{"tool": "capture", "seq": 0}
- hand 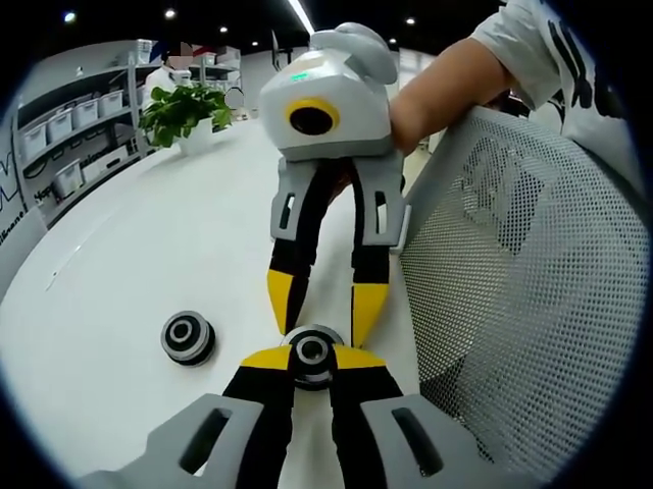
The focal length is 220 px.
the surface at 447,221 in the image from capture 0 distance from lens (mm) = 199
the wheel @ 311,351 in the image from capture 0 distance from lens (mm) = 126
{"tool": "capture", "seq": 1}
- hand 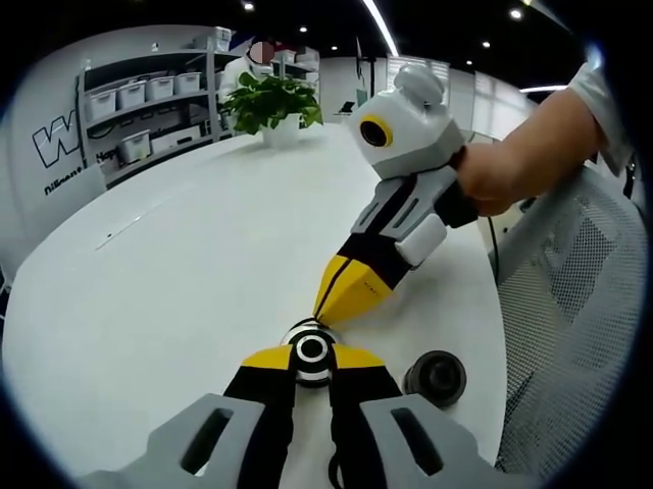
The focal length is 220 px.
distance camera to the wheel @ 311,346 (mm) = 125
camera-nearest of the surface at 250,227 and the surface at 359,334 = surface at 359,334
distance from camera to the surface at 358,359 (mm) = 90
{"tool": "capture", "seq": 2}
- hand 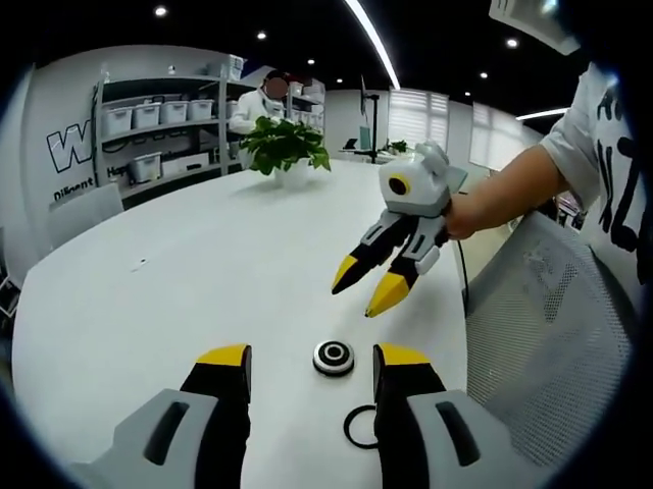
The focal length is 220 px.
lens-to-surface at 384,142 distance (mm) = 4844
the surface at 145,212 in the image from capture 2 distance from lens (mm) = 625
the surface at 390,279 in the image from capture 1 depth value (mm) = 125
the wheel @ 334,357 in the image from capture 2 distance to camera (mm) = 195
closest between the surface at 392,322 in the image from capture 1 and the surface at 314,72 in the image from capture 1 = surface at 392,322 in the image from capture 1
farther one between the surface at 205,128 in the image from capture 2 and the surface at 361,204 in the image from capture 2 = surface at 205,128 in the image from capture 2
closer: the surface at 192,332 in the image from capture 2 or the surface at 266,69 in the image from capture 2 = surface at 192,332 in the image from capture 2
